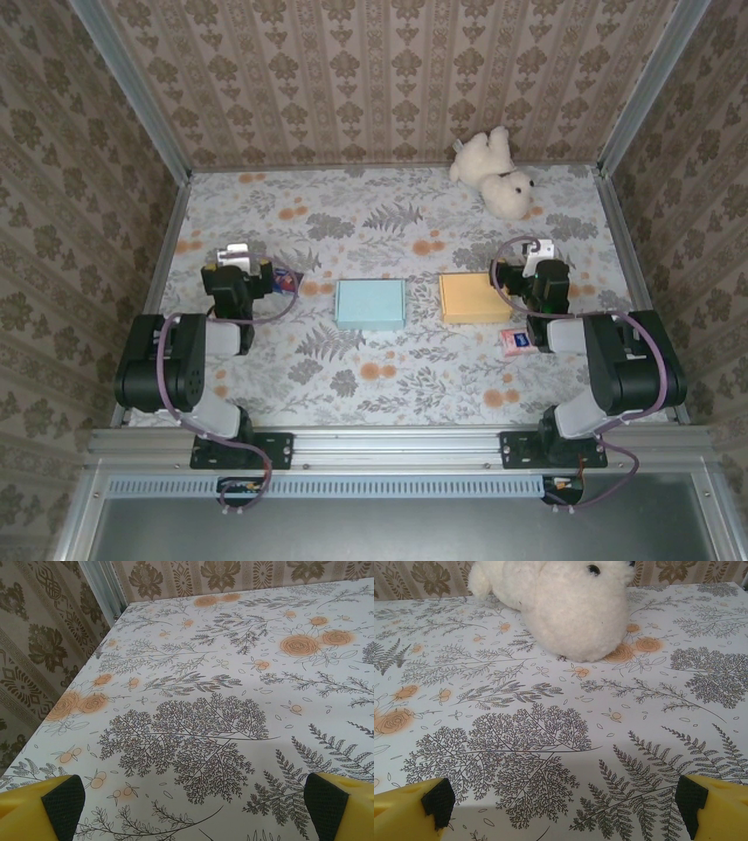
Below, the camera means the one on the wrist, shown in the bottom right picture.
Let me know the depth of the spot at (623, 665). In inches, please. 9.9 inches.
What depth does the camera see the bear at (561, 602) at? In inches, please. About 7.8 inches.
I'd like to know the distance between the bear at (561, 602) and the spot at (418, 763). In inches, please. approx 7.2 inches
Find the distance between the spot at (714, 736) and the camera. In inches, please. 7.4 inches, roughly.
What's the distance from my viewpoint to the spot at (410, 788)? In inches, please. 3.1 inches or so.
